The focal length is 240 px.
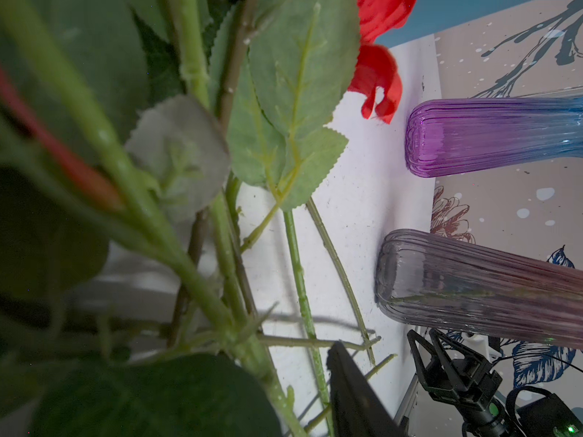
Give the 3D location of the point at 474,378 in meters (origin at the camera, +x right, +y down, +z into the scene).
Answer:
(0.272, 0.223, 0.384)

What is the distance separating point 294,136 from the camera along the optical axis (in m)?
0.089

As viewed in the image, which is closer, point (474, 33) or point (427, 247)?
point (427, 247)

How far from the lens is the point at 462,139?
332 mm

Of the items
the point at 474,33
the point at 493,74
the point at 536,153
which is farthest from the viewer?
the point at 493,74

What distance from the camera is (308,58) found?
7.5 cm

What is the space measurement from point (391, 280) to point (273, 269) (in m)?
0.201

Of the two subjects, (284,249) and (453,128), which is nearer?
(284,249)

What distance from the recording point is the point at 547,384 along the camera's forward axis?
0.586m

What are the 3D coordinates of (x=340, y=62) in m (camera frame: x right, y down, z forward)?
(0.016, -0.049, 0.082)

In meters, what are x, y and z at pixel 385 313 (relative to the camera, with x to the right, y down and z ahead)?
(0.108, 0.102, 0.292)

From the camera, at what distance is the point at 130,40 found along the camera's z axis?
0.060 m

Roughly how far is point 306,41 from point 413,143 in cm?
33.7

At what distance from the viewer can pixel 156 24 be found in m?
0.062

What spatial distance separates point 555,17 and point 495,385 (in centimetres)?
62.3

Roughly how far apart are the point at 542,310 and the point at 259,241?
10.64 inches

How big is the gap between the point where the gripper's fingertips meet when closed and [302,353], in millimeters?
75

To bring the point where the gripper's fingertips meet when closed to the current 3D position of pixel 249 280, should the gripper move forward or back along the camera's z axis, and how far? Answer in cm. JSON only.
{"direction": "forward", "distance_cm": 1.8}

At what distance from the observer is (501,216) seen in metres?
0.678

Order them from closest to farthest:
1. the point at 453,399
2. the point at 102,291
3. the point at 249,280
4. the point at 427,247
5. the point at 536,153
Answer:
the point at 102,291 → the point at 249,280 → the point at 427,247 → the point at 536,153 → the point at 453,399

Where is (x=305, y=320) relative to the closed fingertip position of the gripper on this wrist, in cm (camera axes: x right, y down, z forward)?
(1.4, 1.2, 6.3)

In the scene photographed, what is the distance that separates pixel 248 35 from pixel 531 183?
0.860 m

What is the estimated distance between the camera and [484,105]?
0.323 metres

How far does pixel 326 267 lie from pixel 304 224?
1.80 inches

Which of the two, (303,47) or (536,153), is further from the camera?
(536,153)

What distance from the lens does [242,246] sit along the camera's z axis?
10.7 centimetres

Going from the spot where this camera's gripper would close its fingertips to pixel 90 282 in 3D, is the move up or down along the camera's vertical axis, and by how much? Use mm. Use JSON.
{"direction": "up", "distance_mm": 33}
